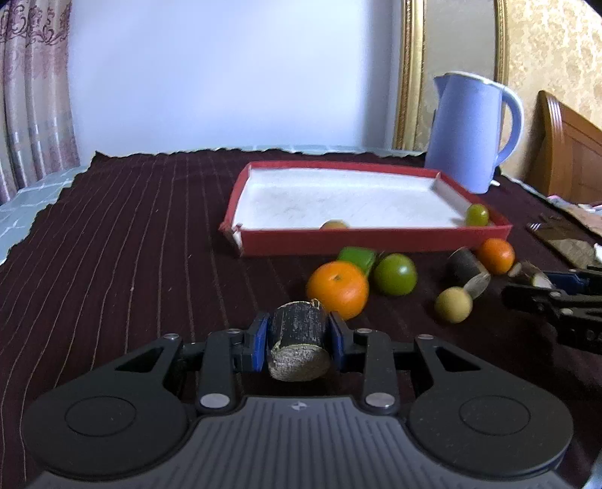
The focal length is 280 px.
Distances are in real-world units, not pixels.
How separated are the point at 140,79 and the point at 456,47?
41.52 inches

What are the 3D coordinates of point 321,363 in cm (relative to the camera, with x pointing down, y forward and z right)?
(5.1, 12.0, 1.0)

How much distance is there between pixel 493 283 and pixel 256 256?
23.5 cm

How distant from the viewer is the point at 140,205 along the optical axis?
1.131 ft

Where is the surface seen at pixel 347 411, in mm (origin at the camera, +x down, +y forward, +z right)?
(37, 56, 11)

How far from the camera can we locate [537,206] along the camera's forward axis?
0.446m

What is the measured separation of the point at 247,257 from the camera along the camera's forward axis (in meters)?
0.255

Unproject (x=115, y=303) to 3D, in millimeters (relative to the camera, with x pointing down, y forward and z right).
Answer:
(42, 191, -149)

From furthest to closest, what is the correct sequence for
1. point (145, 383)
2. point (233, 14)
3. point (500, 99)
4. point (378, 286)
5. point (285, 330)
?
point (233, 14) → point (500, 99) → point (378, 286) → point (285, 330) → point (145, 383)

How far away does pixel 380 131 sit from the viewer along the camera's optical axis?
2.857 ft

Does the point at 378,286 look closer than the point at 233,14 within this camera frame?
Yes

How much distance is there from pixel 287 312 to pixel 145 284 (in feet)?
0.489

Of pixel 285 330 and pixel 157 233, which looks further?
pixel 157 233

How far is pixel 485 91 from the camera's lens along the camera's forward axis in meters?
0.373

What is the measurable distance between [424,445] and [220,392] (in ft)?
0.165

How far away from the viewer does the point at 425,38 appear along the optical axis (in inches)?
23.74

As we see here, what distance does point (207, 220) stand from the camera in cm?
31.4

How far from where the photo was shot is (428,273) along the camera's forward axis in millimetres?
244

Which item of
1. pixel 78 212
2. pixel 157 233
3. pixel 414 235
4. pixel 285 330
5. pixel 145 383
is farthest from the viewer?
pixel 78 212

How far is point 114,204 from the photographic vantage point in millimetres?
349

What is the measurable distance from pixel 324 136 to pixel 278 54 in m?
0.318

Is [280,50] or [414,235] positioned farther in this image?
[280,50]

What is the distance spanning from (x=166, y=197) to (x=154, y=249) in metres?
0.139
